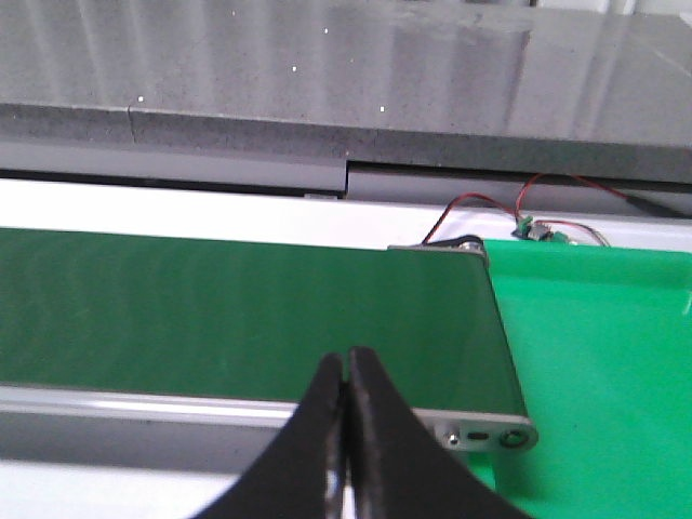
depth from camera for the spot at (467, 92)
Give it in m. 0.598 m.
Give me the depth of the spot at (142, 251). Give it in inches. 15.6 in.
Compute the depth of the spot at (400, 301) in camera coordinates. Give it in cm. 36.4 cm.
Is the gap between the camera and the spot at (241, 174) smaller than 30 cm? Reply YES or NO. NO.
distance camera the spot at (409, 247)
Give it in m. 0.410 m.
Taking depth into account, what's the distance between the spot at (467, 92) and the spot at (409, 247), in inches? 10.6 in.
